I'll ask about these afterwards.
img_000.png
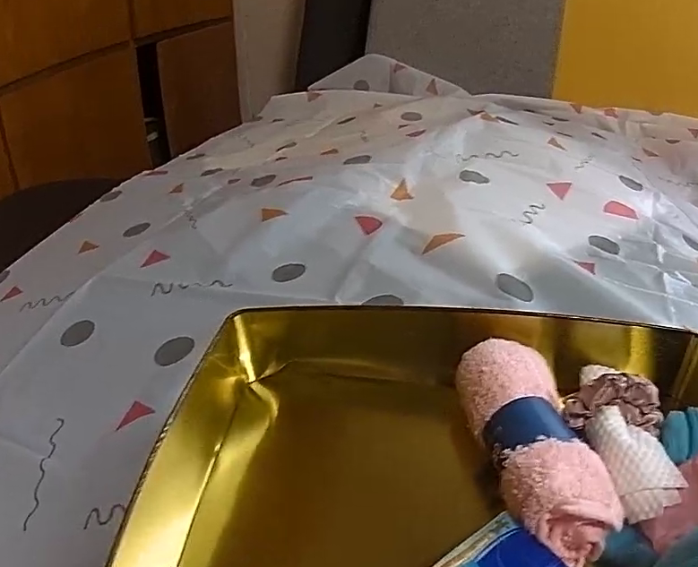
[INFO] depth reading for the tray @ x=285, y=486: 26 cm.
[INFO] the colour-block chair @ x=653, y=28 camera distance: 80 cm.
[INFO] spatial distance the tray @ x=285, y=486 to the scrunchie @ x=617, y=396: 17 cm.
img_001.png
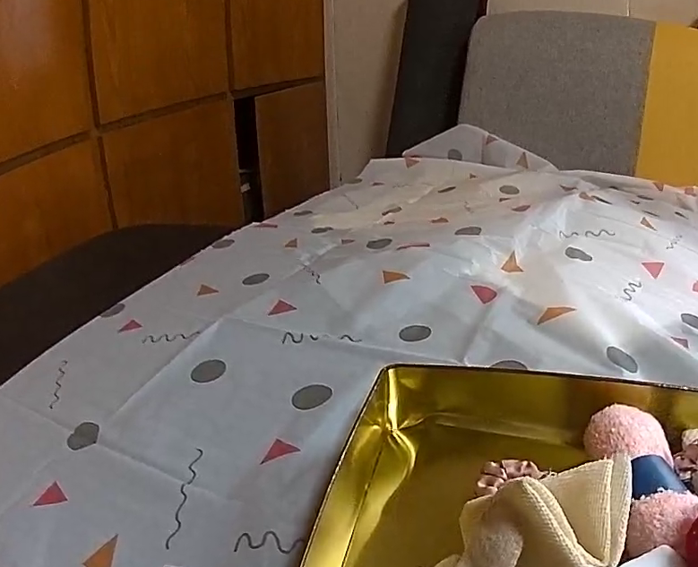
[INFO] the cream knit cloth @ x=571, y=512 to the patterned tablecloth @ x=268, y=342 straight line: 35 cm.
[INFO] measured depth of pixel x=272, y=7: 128 cm.
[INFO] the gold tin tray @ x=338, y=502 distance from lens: 25 cm.
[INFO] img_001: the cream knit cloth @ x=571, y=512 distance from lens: 17 cm.
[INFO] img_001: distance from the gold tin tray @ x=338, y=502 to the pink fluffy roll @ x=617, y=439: 16 cm.
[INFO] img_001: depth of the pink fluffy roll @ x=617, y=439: 27 cm.
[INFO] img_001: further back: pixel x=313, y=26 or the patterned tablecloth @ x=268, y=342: Pixel x=313, y=26.
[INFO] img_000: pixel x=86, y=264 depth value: 51 cm.
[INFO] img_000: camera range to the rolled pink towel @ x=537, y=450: 22 cm.
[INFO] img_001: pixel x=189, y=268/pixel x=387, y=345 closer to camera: Pixel x=387, y=345.
